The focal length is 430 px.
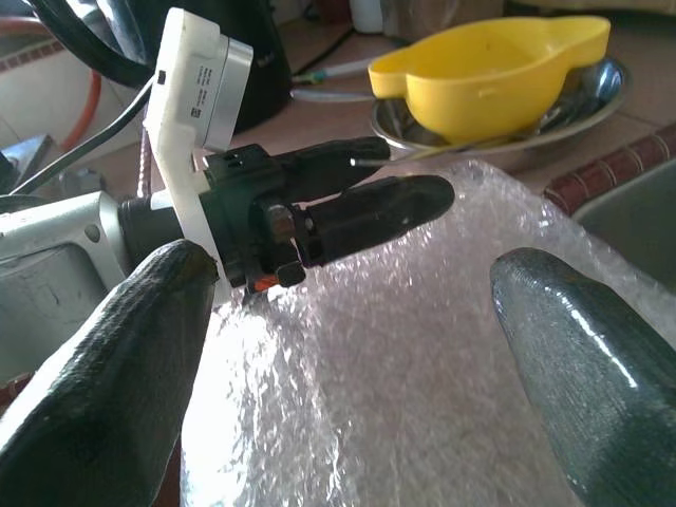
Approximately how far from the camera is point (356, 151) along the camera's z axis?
0.609 feet

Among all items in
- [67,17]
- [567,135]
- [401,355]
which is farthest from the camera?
[67,17]

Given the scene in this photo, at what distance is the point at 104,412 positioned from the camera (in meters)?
0.06

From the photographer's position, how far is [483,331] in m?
0.15

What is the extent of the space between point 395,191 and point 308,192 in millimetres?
37

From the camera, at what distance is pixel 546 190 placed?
9.32 inches

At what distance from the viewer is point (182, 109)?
0.14 metres

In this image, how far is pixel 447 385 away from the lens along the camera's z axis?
0.14 metres

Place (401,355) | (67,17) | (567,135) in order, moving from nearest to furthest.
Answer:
1. (401,355)
2. (567,135)
3. (67,17)

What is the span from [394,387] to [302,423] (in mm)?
36

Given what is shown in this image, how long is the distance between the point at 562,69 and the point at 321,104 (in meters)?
0.24

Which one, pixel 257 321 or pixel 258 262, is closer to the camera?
pixel 258 262

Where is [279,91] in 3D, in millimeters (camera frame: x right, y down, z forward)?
(-57, -159, 431)

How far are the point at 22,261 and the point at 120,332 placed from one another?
0.11m

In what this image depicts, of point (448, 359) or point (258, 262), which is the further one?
point (258, 262)

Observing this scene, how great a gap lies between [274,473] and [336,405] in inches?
1.22

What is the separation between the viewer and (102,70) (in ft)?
1.17

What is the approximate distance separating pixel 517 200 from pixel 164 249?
153 mm

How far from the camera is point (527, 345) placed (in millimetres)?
83

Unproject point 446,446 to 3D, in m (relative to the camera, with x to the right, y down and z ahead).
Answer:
(0.034, 0.060, 0.127)

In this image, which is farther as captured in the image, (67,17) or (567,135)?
(67,17)

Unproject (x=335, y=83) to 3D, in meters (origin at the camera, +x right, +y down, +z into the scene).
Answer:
(0.000, -0.179, 0.463)

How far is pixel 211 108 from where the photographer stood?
0.15m
